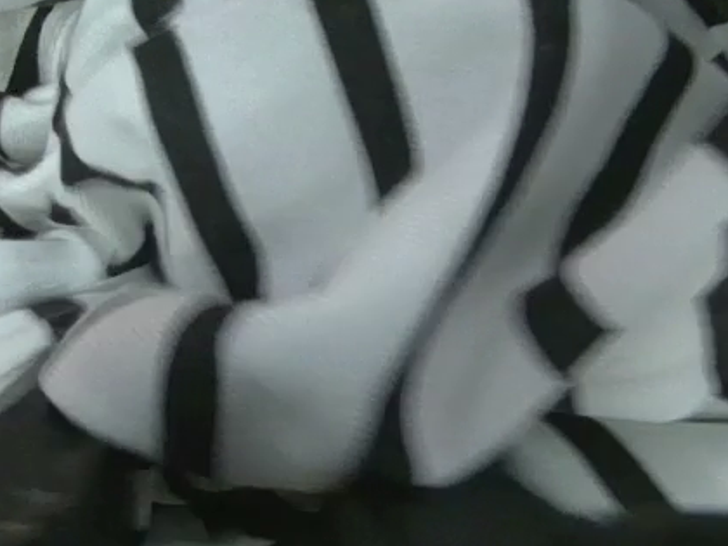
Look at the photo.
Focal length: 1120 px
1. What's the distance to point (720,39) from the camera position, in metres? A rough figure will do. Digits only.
0.12
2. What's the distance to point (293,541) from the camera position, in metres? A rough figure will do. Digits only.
0.11
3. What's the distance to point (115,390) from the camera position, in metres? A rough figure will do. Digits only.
0.10
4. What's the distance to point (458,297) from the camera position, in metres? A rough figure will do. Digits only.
0.10
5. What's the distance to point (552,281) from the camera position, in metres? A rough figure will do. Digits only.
0.10
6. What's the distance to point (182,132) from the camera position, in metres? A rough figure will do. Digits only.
0.11
